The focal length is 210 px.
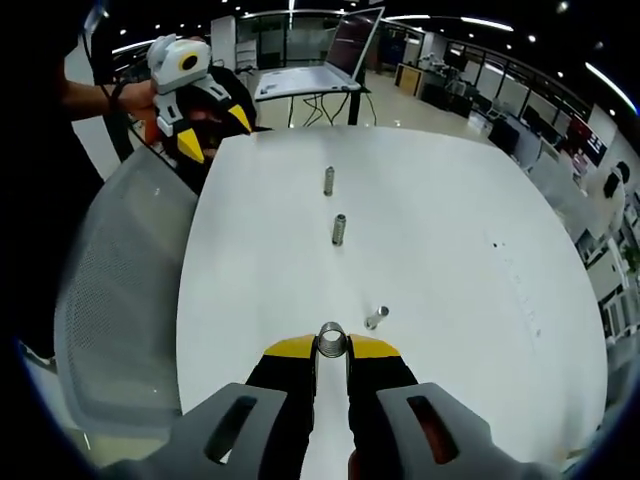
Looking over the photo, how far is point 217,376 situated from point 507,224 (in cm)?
65.3

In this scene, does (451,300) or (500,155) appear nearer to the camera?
(451,300)

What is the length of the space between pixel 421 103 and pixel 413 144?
4.489 meters

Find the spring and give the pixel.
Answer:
(330, 339)

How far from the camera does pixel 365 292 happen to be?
0.918 feet

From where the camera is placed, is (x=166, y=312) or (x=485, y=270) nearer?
(x=166, y=312)

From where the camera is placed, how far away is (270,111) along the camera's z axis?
2703 millimetres

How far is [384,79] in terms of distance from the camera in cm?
463.6

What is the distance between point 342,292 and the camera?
0.912ft

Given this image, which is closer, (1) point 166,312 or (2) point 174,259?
(1) point 166,312

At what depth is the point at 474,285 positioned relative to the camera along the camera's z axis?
29.1 cm

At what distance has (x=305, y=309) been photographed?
0.858 ft

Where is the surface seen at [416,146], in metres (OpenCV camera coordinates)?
(0.264, -0.294, 0.548)

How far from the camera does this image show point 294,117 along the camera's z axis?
243.3 centimetres

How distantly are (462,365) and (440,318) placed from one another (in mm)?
81

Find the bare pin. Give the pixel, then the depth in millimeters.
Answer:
[377,318], 218 millimeters

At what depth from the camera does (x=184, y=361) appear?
200 millimetres

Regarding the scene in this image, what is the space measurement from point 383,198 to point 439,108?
4921mm

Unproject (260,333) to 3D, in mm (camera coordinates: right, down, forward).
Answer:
(-84, 111, 238)
